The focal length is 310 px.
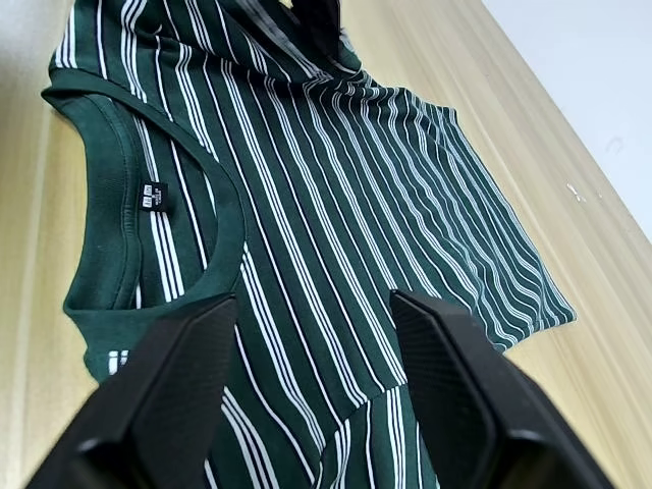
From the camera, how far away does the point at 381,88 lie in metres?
0.314

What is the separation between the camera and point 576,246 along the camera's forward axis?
39.3cm

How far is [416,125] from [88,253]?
321 mm

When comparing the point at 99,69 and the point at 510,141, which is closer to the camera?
the point at 99,69

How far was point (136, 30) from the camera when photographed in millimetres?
192

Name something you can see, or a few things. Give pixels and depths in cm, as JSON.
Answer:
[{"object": "small black label", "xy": [153, 195], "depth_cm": 15.6}]

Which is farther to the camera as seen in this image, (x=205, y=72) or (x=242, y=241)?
(x=205, y=72)

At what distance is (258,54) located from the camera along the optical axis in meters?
0.227

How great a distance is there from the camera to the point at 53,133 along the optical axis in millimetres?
155

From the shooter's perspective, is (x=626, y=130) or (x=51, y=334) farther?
(x=626, y=130)

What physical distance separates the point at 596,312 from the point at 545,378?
15.5 centimetres

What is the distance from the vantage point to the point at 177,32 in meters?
0.201

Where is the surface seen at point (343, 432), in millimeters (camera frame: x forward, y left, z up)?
(153, -9, -82)

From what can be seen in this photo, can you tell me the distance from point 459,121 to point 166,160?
0.361m

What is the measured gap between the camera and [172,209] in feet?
0.533

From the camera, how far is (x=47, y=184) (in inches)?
5.62

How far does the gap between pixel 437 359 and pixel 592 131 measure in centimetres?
79.8

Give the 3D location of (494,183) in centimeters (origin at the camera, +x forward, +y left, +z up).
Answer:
(36.0, -19.8, 9.4)
